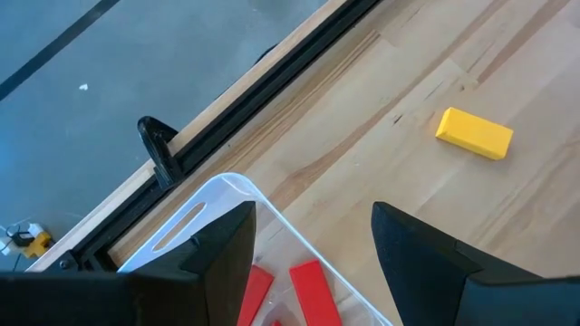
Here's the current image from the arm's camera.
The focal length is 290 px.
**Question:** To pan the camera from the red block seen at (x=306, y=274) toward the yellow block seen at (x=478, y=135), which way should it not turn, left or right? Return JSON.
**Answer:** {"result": "left"}

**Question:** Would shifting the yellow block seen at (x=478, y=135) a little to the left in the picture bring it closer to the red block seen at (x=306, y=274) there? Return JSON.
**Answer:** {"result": "yes"}

